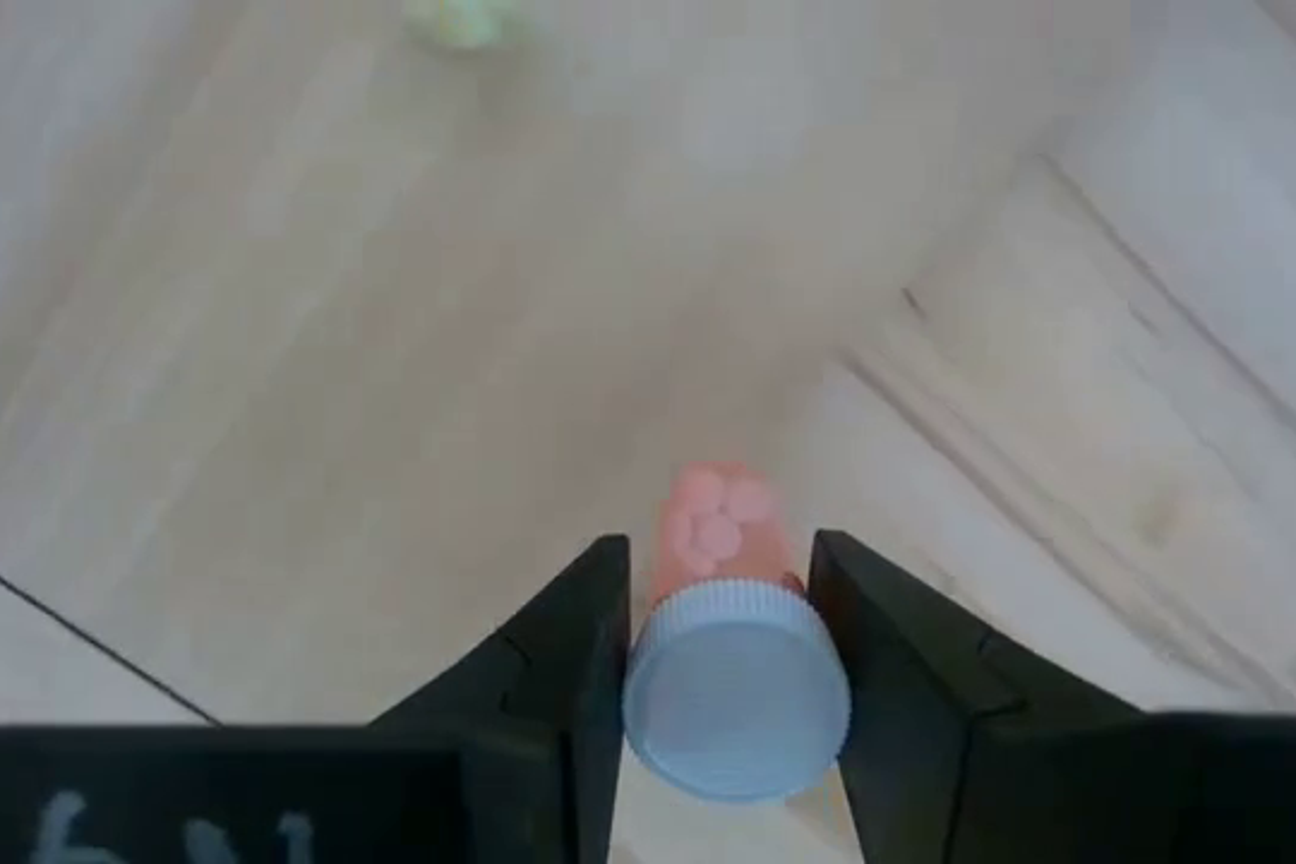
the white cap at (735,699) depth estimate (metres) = 0.085
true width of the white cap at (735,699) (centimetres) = 2.4
